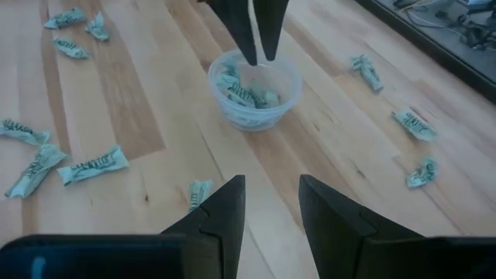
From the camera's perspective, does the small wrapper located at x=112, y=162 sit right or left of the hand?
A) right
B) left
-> B
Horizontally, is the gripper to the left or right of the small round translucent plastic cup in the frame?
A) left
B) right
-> A
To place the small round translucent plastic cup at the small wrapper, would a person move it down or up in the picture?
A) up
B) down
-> B
